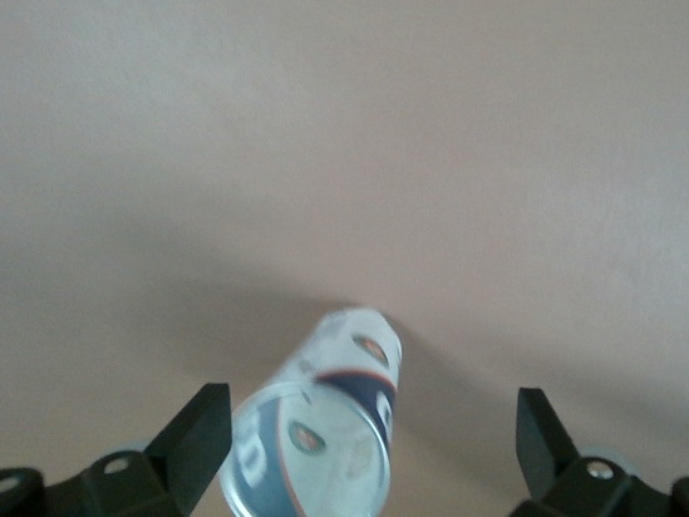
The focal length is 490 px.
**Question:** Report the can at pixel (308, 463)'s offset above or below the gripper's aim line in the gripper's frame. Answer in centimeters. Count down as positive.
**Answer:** 5.6

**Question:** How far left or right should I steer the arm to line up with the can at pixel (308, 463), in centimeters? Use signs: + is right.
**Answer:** -3.7

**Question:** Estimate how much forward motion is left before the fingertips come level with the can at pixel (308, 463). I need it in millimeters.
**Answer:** 64

